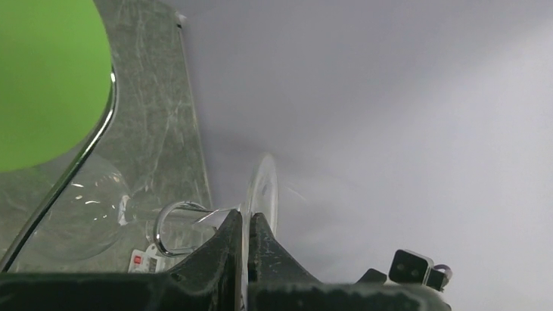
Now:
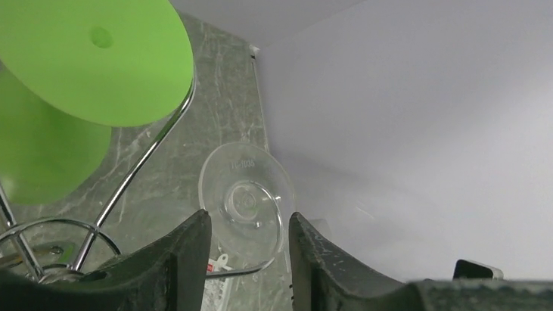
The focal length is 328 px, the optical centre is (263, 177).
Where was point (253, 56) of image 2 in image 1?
[180, 25]
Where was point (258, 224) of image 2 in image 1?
moved
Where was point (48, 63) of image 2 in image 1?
out of view
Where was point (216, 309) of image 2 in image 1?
hidden
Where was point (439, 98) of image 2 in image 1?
[366, 84]
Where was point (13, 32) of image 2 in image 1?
out of view
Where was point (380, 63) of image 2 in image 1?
[312, 44]
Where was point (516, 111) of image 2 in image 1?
[432, 100]
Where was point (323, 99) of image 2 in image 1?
[255, 78]
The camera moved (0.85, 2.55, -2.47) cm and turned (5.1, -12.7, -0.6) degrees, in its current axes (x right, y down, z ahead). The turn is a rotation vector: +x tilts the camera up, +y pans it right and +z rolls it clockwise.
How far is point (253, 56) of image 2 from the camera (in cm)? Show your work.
Match in image 1: (180, 25)
Lens distortion: small
With the camera's turn undone = (180, 25) rotated by (-5.1, 12.7, 0.6) degrees = (257, 63)
Disparity in y = 63 - 56 = 7 px, too small to triangulate
Depth: about 86.3 cm
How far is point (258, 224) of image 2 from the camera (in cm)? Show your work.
Match in image 1: it moved, so can't triangulate
Depth: about 18.7 cm
